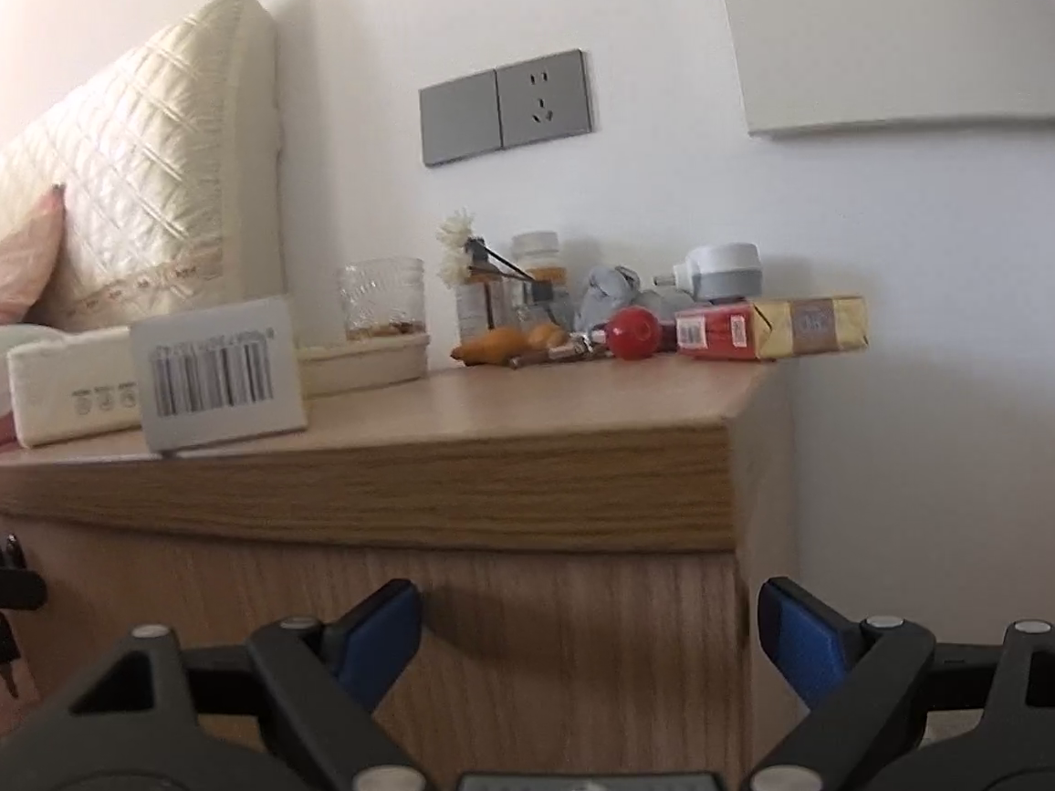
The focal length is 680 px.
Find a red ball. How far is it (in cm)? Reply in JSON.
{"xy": [631, 333], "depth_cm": 36.4}
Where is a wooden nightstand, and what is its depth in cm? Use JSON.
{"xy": [590, 526], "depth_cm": 13.2}
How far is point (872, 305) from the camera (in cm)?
53.5
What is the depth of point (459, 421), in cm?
16.1
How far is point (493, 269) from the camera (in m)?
0.552
